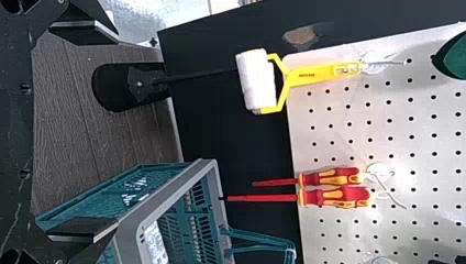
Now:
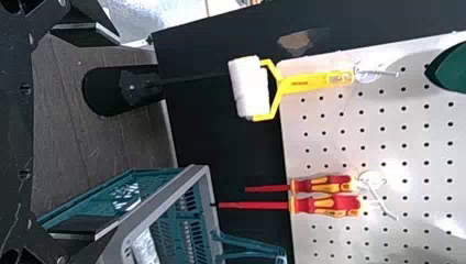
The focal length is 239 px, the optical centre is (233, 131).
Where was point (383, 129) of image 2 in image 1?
[390, 121]
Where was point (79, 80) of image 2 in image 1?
[89, 76]
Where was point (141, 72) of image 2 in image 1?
[147, 69]
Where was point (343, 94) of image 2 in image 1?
[349, 86]
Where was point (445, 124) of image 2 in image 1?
[453, 115]
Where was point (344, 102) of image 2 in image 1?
[350, 95]
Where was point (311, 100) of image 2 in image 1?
[317, 93]
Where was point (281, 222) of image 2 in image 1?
[290, 218]
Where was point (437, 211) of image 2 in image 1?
[447, 203]
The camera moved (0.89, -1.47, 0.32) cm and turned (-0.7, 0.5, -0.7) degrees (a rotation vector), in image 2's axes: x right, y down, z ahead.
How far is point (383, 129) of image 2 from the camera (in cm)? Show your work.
Same point in image 1: (390, 121)
Lens distortion: small
Without the rotation = (390, 121) rotated by (0.7, -0.5, 0.7) degrees = (387, 120)
Shift in y = 120 - 129 = -9 px, too small to triangulate
Estimated depth ~ 37.0 cm
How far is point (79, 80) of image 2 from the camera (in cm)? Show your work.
Same point in image 1: (89, 76)
Lens distortion: small
Without the rotation = (89, 76) rotated by (0.7, -0.5, 0.7) degrees = (86, 71)
Shift in y = 71 - 80 = -9 px, too small to triangulate
Estimated depth ~ 34.9 cm
